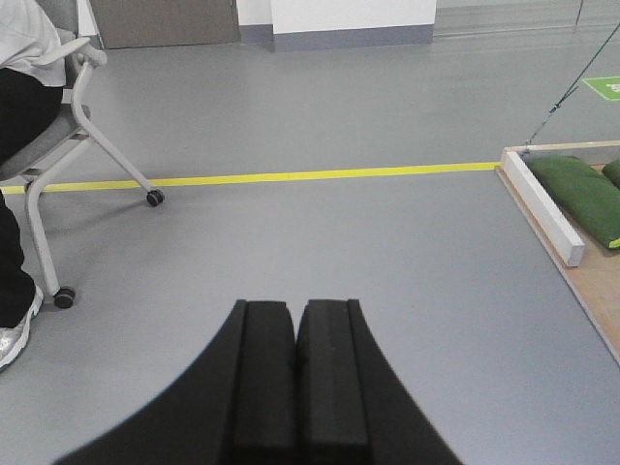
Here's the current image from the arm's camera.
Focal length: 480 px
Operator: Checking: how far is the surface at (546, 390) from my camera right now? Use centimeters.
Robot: approx. 104.9 cm
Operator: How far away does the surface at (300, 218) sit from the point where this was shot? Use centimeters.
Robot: approx. 161.4 cm
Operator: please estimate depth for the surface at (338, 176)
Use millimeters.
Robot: approx. 1805 mm
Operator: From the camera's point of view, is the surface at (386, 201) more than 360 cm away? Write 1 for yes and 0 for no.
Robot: 0
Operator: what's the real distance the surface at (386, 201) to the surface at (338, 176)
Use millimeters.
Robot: approx. 235 mm
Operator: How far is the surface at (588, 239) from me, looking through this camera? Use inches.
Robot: approx. 55.2 in
